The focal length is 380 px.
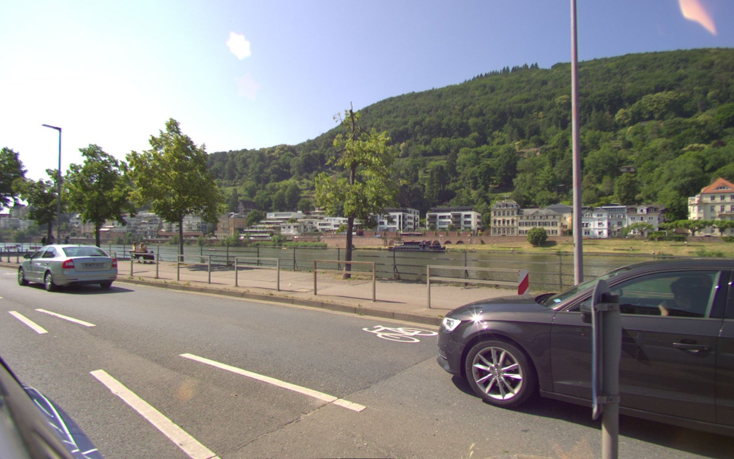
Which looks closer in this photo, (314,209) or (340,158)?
(340,158)

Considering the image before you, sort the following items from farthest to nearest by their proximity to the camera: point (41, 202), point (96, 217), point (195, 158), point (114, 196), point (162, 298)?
point (41, 202), point (96, 217), point (114, 196), point (195, 158), point (162, 298)

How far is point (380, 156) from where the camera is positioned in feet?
42.3

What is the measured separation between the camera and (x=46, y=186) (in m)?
36.5

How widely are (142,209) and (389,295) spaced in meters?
16.2

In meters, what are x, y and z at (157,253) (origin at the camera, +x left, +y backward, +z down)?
(13.46, -25.20, 1.60)

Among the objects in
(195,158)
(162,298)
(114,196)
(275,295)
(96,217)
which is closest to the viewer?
(275,295)

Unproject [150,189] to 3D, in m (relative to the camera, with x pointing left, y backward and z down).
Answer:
(11.15, -20.10, -1.97)

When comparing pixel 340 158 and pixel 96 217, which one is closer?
pixel 340 158

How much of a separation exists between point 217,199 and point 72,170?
515 inches

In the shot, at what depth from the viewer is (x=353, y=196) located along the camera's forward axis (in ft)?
43.4

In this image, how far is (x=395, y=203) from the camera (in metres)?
14.7

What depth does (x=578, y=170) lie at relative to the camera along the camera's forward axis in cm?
655

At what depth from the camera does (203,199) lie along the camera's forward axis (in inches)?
830

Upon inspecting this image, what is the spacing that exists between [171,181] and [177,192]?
2.47 metres

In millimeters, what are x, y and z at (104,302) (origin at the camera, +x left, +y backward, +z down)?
(7190, -10695, 2030)

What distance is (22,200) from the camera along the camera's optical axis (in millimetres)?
33934

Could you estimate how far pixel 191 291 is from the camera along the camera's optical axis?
492 inches

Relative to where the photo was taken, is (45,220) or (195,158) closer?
(195,158)

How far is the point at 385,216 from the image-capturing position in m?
14.3

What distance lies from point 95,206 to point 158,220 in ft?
33.9

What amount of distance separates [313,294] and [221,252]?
10583mm

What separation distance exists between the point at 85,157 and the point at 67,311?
983 inches
